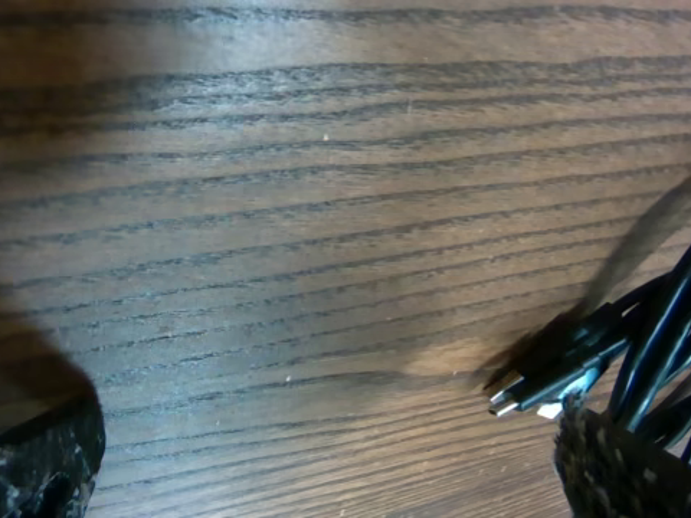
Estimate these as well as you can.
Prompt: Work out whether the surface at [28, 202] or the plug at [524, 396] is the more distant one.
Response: the plug at [524, 396]

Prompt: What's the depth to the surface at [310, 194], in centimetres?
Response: 9.5 cm

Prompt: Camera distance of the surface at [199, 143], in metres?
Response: 0.082 m

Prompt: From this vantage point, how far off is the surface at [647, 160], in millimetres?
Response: 136 mm

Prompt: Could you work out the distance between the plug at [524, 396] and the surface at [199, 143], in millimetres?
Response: 116 mm

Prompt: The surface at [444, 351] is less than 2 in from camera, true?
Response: no

